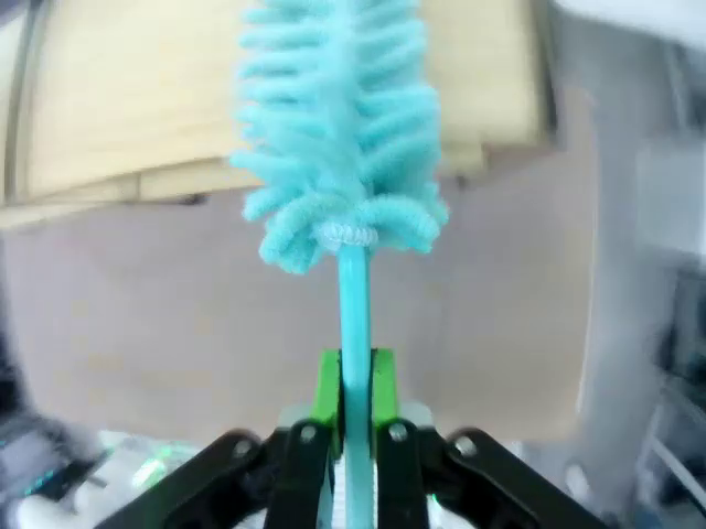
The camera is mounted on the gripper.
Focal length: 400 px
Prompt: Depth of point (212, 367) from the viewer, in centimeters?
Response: 63.2

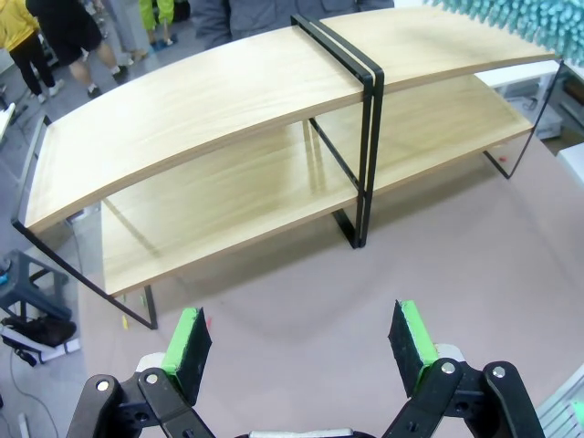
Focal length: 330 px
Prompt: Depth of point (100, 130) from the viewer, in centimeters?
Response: 34.7

